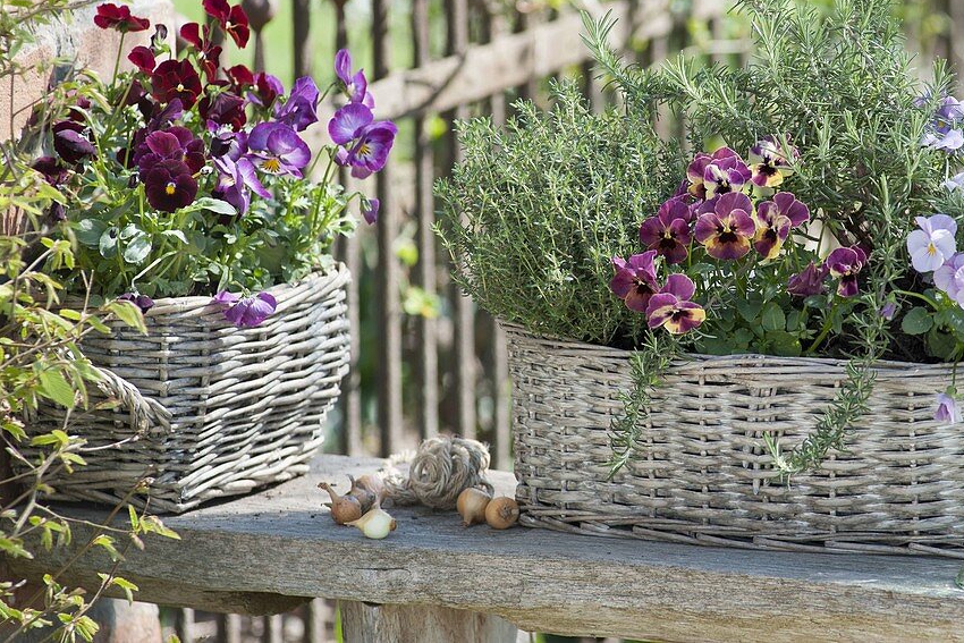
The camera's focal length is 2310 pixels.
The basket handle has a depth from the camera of 1.69 m.
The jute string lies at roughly 1.81 m from the camera.
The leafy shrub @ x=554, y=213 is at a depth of 1.69 m.
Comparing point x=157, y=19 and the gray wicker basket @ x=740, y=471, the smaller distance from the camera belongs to the gray wicker basket @ x=740, y=471.
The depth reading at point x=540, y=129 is 1.73 m.
